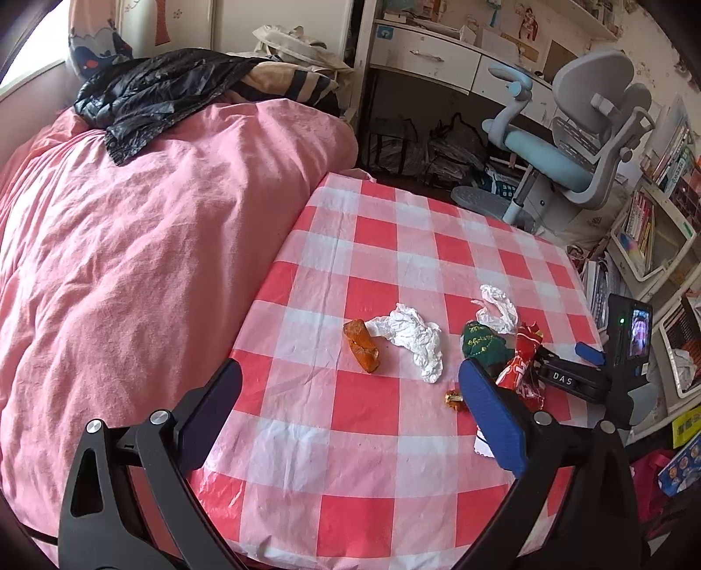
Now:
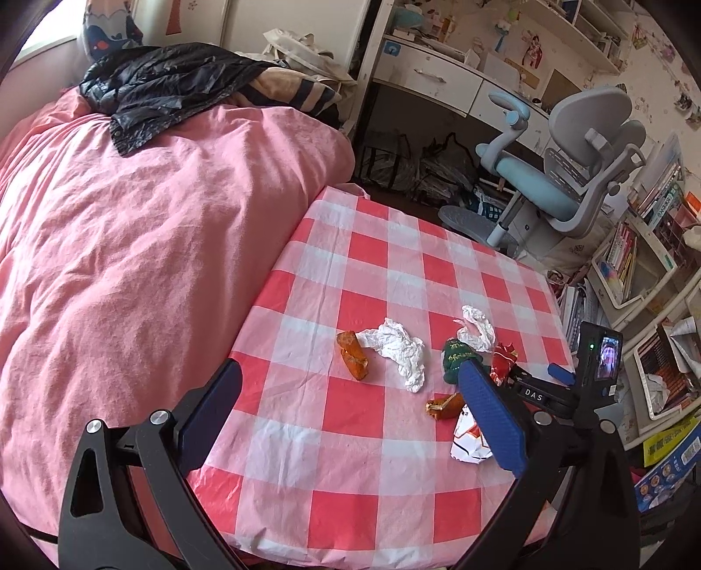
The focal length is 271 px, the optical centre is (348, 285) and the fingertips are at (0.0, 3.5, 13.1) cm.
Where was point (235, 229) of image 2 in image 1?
[231, 222]
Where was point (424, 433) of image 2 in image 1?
[445, 427]
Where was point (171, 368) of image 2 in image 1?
[168, 371]
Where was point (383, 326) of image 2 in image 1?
[395, 313]
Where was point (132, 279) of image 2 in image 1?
[126, 282]
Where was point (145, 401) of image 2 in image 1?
[142, 405]
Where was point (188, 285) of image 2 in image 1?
[183, 284]
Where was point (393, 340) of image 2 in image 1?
[406, 327]
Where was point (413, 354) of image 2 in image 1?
[429, 341]
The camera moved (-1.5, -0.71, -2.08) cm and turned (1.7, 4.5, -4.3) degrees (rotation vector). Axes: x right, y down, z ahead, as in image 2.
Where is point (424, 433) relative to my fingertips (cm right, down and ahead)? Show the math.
Match in image 1: (445, 427)
Lens distortion: noticeable, but triangulation still works here
Without the rotation = (445, 427) rotated by (-1.7, -4.5, 4.3) degrees = (412, 440)
Shift in x = 412 − 424 = -12 px
Pixels from centre = 412 − 348 = 64 px
Depth = (focal length × move right − pixels from centre × move ahead) ÷ shift = (271 × (-1.5) − 64 × (-2.08)) ÷ (-12) = (-406.5 − (-133.12)) ÷ (-12) = -273.38 ÷ (-12) = 22.8 cm
Right of the camera ≈ 7.4 cm
Down from the camera ≈ 14.5 cm
Offset = (right, down, depth) − fingertips = (7.4, 14.5, 22.8) − (0.0, 3.5, 13.1) = (7.4, 11.0, 9.7) cm
Between the fingers? no
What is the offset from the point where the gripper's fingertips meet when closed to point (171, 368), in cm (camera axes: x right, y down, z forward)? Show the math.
Match in image 1: (168, 371)
Lens distortion: too large to triangulate
Estimated depth ≈ 17.5 cm
Right of the camera ≈ -14.2 cm
Down from the camera ≈ 6.7 cm
Offset = (right, down, depth) − fingertips = (-14.2, 6.7, 17.5) − (0.0, 3.5, 13.1) = (-14.2, 3.2, 4.4) cm
Between the fingers? no
